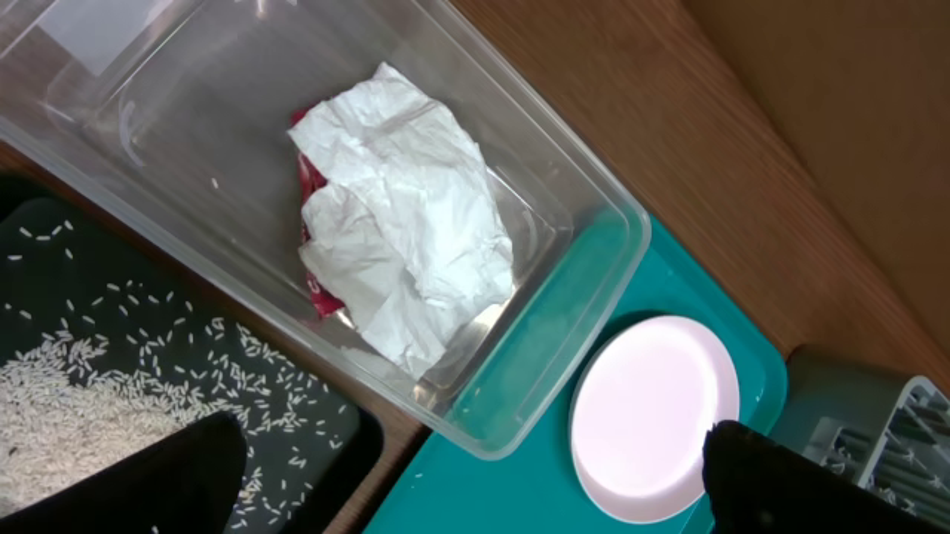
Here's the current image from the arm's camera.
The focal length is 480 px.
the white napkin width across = 0.18 meters.
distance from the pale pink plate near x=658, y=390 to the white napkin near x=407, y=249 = 0.28 meters.
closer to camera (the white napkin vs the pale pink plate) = The white napkin.
